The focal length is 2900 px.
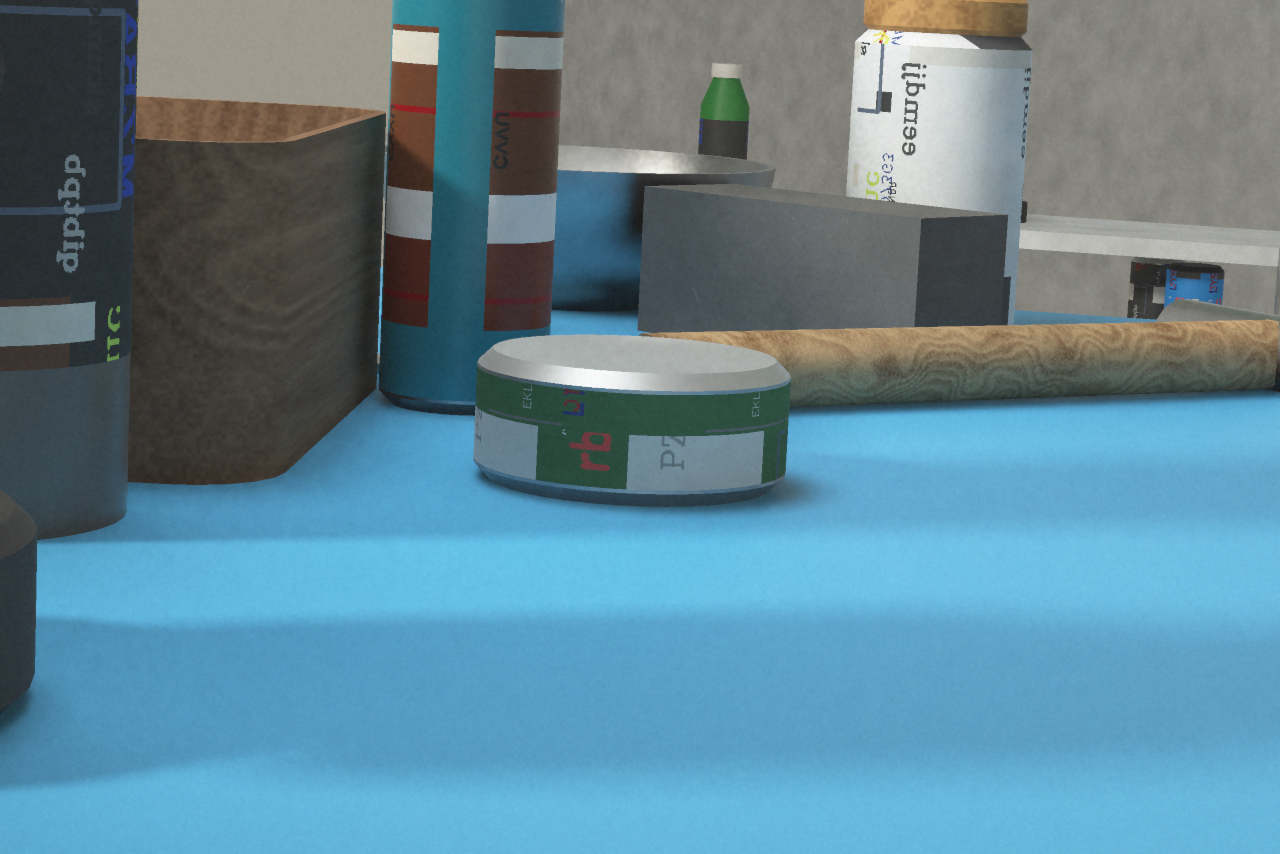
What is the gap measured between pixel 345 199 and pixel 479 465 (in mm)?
117

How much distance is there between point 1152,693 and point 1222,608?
0.091m

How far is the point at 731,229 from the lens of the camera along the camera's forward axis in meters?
1.088

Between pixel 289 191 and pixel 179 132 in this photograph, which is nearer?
pixel 289 191

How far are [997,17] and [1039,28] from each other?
146.99 inches

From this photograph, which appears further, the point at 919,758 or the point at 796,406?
the point at 796,406

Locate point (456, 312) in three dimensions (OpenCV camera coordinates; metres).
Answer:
(-0.056, -0.035, 0.882)

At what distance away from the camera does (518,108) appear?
0.876 m

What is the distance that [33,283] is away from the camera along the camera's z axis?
0.661 meters

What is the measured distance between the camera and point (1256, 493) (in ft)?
2.692

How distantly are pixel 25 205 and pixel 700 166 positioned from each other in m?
0.634

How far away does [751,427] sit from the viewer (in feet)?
2.492

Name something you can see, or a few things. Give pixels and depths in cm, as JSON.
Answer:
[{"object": "block", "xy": [813, 262], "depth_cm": 106.2}]

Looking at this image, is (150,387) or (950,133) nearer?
(150,387)

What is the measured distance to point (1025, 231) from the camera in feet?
8.713

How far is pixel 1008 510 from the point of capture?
77.4 centimetres

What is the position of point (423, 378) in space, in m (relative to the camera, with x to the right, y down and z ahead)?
(-0.066, -0.015, 0.887)

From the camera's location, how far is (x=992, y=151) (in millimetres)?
1119
